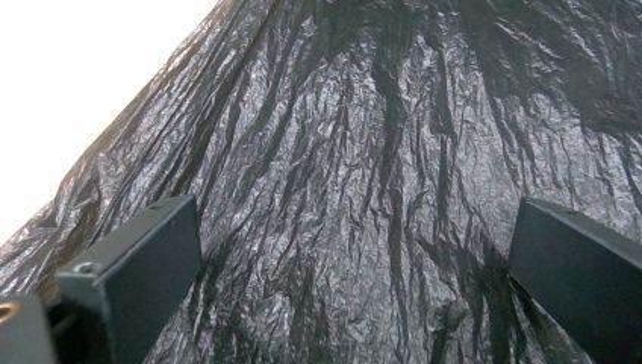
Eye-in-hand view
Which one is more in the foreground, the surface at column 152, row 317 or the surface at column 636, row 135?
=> The surface at column 152, row 317
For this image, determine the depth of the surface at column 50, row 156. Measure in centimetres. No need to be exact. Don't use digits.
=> Eleven centimetres
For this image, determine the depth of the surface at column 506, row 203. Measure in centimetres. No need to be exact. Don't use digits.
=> Ten centimetres
